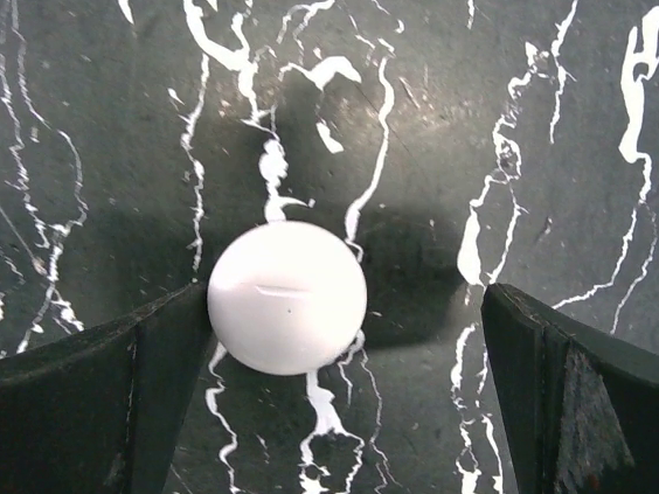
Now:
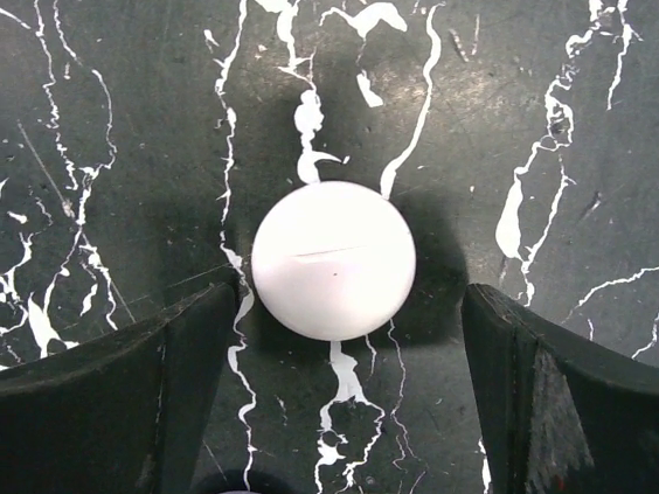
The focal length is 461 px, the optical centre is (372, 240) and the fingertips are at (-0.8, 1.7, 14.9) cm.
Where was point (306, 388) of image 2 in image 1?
[286, 424]
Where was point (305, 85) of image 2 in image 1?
[268, 136]
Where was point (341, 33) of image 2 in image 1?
[300, 86]
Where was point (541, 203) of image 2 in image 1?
[497, 232]
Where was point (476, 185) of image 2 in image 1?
[435, 219]
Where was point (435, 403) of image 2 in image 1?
[412, 428]
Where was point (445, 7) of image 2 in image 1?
[395, 58]
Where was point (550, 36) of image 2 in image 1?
[493, 80]
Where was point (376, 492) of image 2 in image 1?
out of view
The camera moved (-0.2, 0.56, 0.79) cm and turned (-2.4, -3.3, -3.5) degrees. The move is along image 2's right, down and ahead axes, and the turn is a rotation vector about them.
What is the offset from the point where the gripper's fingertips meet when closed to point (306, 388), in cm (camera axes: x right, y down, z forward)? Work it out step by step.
Same point in image 1: (286, 424)
Lens distortion: small
Without the rotation = (286, 424) rotated by (2.4, 3.3, 3.5) degrees = (304, 396)
Parallax in y = 396 - 388 = 8 px, too small to triangulate
Estimated depth ~ 16.6 cm
Right of the camera = (x - centre x) * depth / focal length = (306 - 372) * 16.6 / 461 = -2.4 cm
Down from the camera = (y - centre y) * depth / focal length = (388 - 240) * 16.6 / 461 = 5.3 cm
From the fingertips = (right, down, depth) - fingertips = (-2.4, 5.3, 16.6) - (-0.8, 1.7, 14.9) = (-1.6, 3.6, 1.7) cm
Between the fingers? no
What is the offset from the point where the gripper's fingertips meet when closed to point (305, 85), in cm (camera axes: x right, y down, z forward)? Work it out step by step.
Same point in image 1: (268, 136)
Lens distortion: small
Without the rotation = (268, 136) rotated by (2.4, 3.3, 3.5) degrees = (302, 111)
Parallax in y = 111 - 85 = 26 px
Pixels from centre = 111 - 240 = -129 px
Depth = (focal length * move down - pixels from centre * move ahead) / parallax = (461 * 0.56 - (-129) * 0.79) / 26 = (258.16 - (-101.91)) / 26 = 360.07 / 26 = 13.8 cm
Right of the camera = (x - centre x) * depth / focal length = (305 - 372) * 13.8 / 461 = -2.0 cm
Down from the camera = (y - centre y) * depth / focal length = (85 - 240) * 13.8 / 461 = -4.6 cm
From the fingertips = (right, down, depth) - fingertips = (-2.0, -4.6, 13.8) - (-0.8, 1.7, 14.9) = (-1.2, -6.3, -1.1) cm
Between the fingers? no
